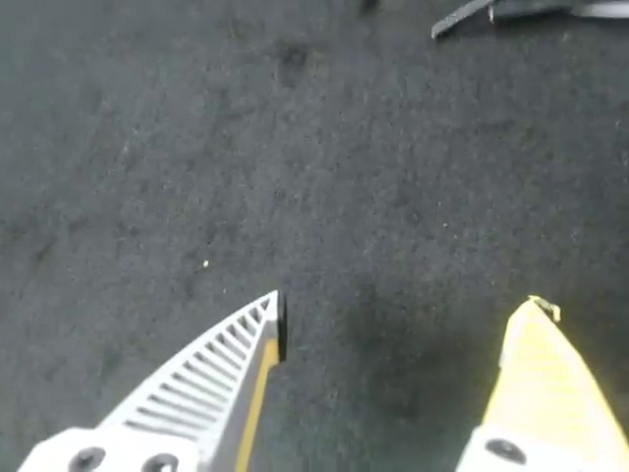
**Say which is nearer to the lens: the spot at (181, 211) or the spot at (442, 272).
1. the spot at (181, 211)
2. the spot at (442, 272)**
2

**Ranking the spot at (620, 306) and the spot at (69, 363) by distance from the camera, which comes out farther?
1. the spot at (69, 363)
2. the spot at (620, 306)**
1

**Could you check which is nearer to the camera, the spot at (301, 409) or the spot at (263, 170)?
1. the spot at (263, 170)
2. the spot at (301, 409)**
2

